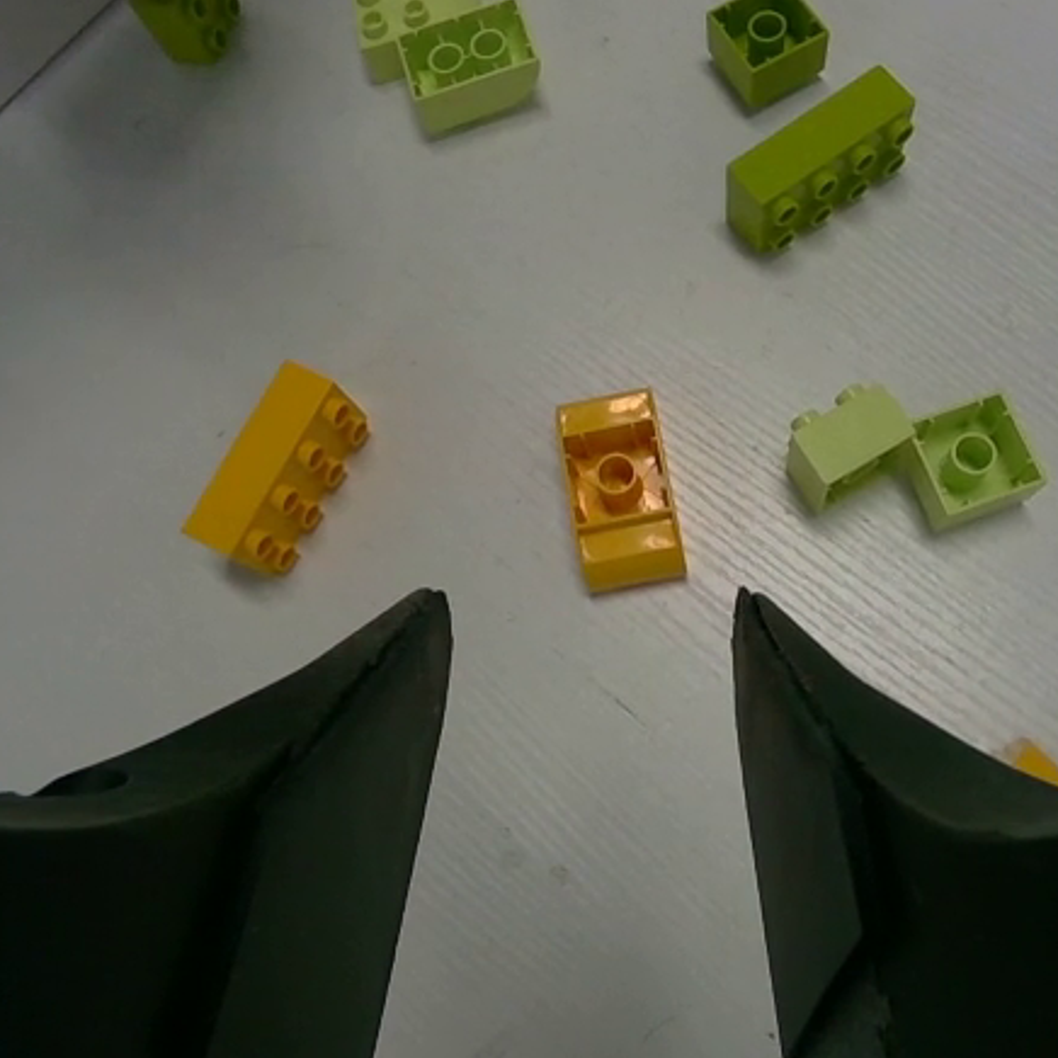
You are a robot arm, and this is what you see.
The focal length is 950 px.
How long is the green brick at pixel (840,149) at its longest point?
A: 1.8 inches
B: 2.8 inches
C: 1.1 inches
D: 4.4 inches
B
